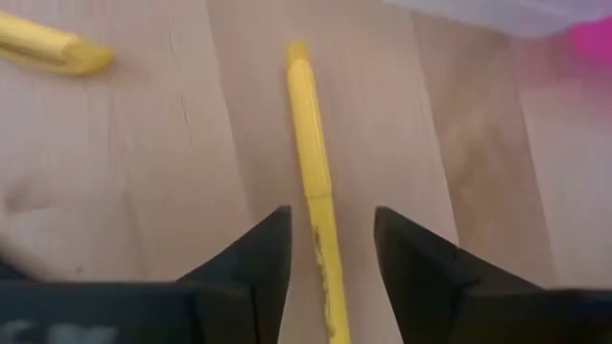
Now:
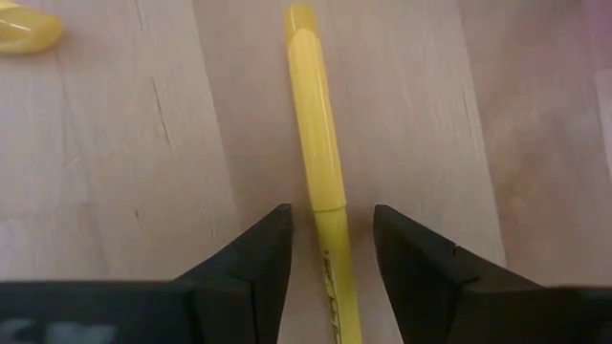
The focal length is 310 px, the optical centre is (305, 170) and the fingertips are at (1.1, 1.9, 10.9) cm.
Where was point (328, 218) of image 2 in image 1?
[318, 203]
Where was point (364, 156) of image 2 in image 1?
[347, 156]
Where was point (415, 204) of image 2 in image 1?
[387, 193]
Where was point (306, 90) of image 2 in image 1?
[301, 105]
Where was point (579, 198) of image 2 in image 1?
[513, 189]
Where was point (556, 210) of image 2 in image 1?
[495, 198]
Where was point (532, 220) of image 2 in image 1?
[477, 206]
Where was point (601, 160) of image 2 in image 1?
[527, 160]
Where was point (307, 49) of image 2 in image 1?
[302, 74]
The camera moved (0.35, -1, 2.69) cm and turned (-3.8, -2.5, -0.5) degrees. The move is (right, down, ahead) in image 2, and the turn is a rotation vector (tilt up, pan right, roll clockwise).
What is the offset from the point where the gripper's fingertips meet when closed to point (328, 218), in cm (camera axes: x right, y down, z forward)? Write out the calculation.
In image 1: (318, 203)
Lens distortion: small
With the camera's turn undone = (318, 203) rotated by (3.8, 2.5, 0.5) degrees = (331, 183)
Parallax in y = 183 - 218 = -35 px
Pixels from centre = 183 - 170 = 13 px
Depth = (focal length × move down - pixels from centre × move ahead) / parallax = (310 × (-1) - 13 × 2.69) / (-35) = (-310 - 34.97) / (-35) = -344.97 / (-35) = 9.9 cm
Right of the camera = (x - centre x) × depth / focal length = (328 - 305) × 9.9 / 310 = 0.7 cm
Down from the camera = (y - centre y) × depth / focal length = (218 - 170) × 9.9 / 310 = 1.5 cm
Offset = (right, down, depth) - fingertips = (0.7, 1.5, 9.9) - (1.1, 1.9, 10.9) = (-0.4, -0.4, -1.0) cm
Between the fingers? yes
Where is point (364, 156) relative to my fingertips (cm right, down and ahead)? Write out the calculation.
In image 1: (347, 156)
Lens distortion: small
With the camera's turn undone = (347, 156) rotated by (3.8, 2.5, 0.5) degrees = (361, 136)
Parallax in y = 136 - 156 = -20 px
Pixels from centre = 136 - 170 = -34 px
Depth = (focal length × move down - pixels from centre × move ahead) / parallax = (310 × (-1) - (-34) × 2.69) / (-20) = (-310 - (-91.46)) / (-20) = -218.54 / (-20) = 10.9 cm
Right of the camera = (x - centre x) × depth / focal length = (364 - 305) × 10.9 / 310 = 2.1 cm
Down from the camera = (y - centre y) × depth / focal length = (156 - 170) × 10.9 / 310 = -0.5 cm
Offset = (right, down, depth) - fingertips = (2.1, -0.5, 10.9) - (1.1, 1.9, 10.9) = (1.0, -2.4, 0.0) cm
Between the fingers? no
